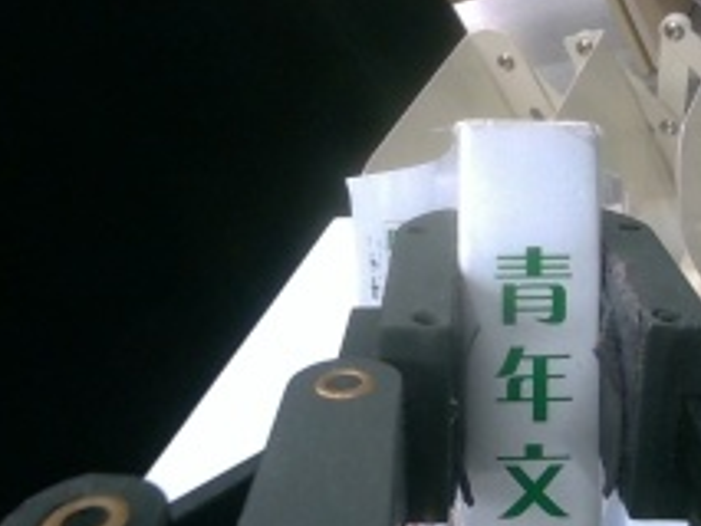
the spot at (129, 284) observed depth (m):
1.40
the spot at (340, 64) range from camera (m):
1.62
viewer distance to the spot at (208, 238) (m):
1.51
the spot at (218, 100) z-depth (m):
1.51
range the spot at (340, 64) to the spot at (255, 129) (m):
0.25
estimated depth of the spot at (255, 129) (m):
1.57
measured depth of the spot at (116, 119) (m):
1.37
